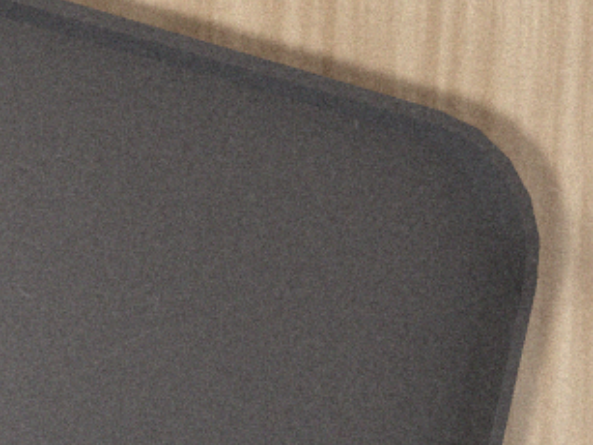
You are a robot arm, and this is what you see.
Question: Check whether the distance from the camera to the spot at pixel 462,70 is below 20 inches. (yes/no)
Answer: yes

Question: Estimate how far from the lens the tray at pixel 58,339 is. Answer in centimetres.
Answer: around 22.6 centimetres

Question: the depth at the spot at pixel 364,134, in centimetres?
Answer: around 25.6 centimetres

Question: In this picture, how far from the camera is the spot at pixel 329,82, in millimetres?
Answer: around 233 millimetres

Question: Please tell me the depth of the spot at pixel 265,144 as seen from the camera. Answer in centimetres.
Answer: around 24.7 centimetres

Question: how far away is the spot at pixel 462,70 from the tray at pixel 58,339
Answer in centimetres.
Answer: around 15.0 centimetres

